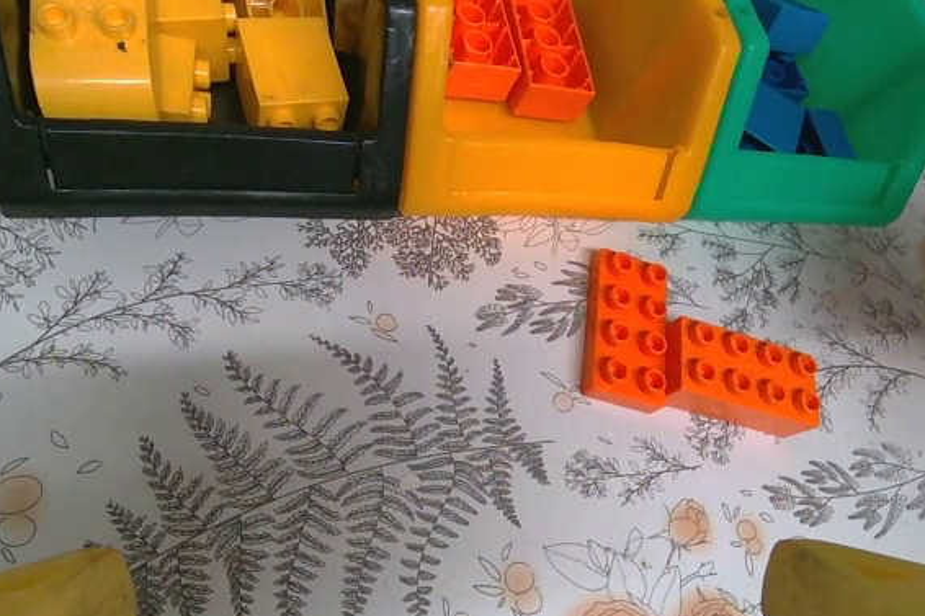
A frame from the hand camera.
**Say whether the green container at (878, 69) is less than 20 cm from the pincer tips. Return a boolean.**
False

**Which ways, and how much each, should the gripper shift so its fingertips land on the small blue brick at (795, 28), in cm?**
17.1 cm right, then 7.5 cm up, then 27.2 cm forward

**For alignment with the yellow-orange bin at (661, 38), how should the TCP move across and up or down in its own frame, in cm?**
8.7 cm right, then 7.0 cm up

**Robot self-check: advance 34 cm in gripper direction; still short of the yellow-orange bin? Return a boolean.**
False

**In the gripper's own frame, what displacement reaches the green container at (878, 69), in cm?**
20.2 cm right, then 5.8 cm up, then 24.8 cm forward

